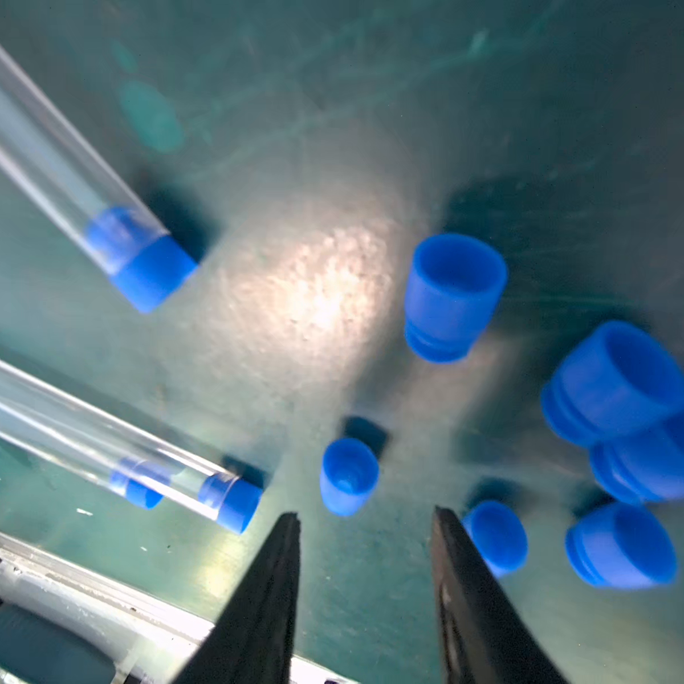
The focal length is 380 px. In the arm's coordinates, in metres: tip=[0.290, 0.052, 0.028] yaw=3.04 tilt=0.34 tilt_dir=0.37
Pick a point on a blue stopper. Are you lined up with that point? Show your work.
Blue stopper: pixel (457, 279)
Spot straight below the gripper: (372, 497)
Error right in the image ≈ 0.013 m
Error up in the image ≈ 0.068 m
Image right, in the arm's axes = (cos(yaw), sin(yaw)) = (cos(3.04), sin(3.04)) = (-0.995, 0.101)
Image up, in the arm's axes = (-sin(yaw), cos(yaw)) = (-0.101, -0.995)
Move = error right × image right + error up × image up = 0.013 × (-0.995, 0.101) + 0.068 × (-0.101, -0.995) = (-0.020, -0.066) m
Target = tip + move = (0.290, 0.052) + (-0.020, -0.066) = (0.270, -0.014) m
Length of the move = √((-0.020)² + (-0.066)²) = 0.069 m
Lined up (within 0.02 m)? 0.069 ≥ 0.02, so no
